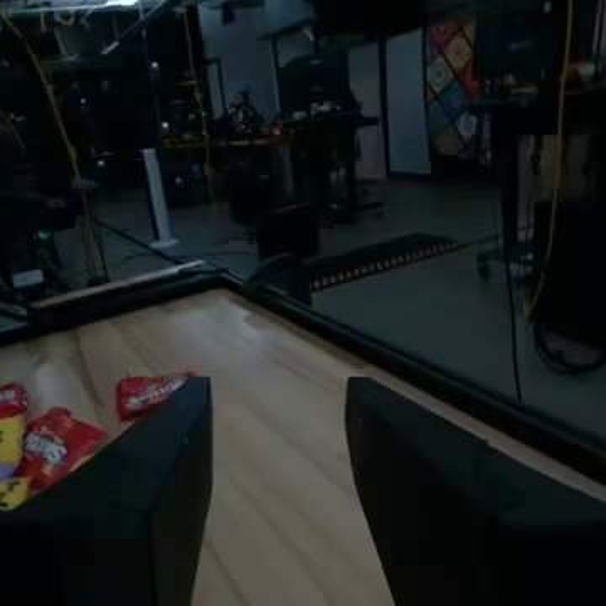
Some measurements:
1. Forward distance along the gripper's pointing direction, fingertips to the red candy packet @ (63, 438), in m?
0.277 m
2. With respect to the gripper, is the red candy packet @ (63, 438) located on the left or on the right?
Left
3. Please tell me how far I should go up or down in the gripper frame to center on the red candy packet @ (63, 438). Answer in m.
Down by 0.198 m
